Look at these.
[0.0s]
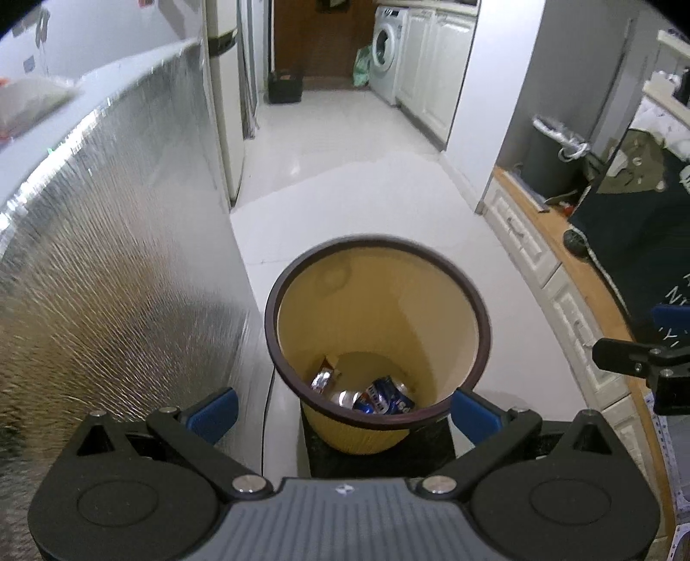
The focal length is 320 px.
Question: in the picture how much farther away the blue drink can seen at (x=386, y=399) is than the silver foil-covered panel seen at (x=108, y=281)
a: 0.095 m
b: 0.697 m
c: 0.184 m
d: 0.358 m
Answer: d

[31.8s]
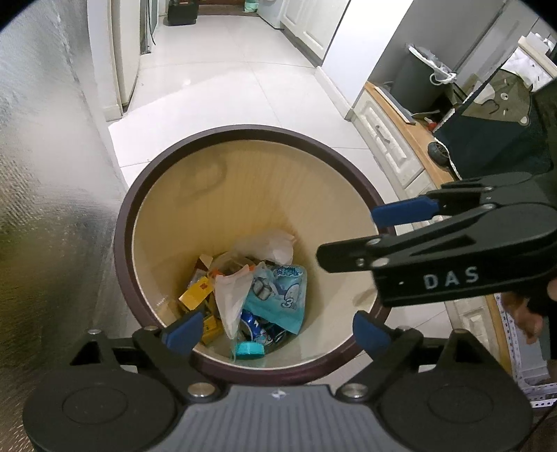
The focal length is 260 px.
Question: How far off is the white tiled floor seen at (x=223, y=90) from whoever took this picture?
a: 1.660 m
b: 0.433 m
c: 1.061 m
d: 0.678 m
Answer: c

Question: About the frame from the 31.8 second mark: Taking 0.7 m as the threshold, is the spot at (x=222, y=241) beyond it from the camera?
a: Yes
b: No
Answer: b

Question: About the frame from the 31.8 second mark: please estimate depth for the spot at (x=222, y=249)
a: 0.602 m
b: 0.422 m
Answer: b

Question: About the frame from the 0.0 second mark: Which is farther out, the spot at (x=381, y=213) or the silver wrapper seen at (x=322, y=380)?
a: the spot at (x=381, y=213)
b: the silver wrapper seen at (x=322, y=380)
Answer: a

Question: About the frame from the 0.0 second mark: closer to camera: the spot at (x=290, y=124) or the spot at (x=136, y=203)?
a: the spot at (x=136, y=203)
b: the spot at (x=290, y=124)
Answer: a

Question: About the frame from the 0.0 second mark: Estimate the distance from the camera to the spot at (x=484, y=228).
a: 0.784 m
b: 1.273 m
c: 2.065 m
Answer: b

